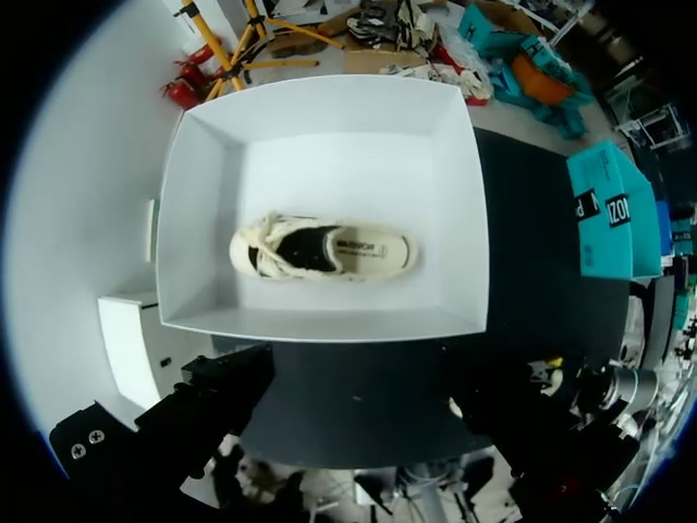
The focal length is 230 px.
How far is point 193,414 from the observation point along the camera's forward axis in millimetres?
45

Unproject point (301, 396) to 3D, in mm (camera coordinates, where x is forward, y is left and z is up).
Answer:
(347, 94, -221)

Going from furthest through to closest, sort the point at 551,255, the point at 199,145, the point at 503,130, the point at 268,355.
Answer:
the point at 503,130
the point at 551,255
the point at 199,145
the point at 268,355

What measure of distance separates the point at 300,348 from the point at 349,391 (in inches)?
4.34

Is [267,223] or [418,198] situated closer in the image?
[267,223]

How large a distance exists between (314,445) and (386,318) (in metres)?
0.31

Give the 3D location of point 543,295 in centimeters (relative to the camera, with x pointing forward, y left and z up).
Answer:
(34.1, -37.4, -5.5)

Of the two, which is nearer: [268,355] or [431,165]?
[268,355]

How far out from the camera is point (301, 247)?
0.28m

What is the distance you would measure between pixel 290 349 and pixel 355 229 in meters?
0.21

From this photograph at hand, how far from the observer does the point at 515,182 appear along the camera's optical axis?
340 millimetres

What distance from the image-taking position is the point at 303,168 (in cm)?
34.2

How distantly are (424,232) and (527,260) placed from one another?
8.59 inches

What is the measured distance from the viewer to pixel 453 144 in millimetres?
254

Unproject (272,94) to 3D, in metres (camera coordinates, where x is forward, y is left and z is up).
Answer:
(0.225, 0.109, 0.229)

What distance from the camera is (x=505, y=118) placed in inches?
42.98

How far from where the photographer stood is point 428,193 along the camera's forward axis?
34.2 centimetres

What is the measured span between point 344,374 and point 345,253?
194mm

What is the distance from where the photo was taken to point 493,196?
1.120 ft

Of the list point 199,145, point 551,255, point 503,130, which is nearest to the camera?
point 199,145

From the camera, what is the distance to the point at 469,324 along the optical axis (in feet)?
0.75

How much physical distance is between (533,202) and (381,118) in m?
0.33

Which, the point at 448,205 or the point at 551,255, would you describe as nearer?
the point at 448,205
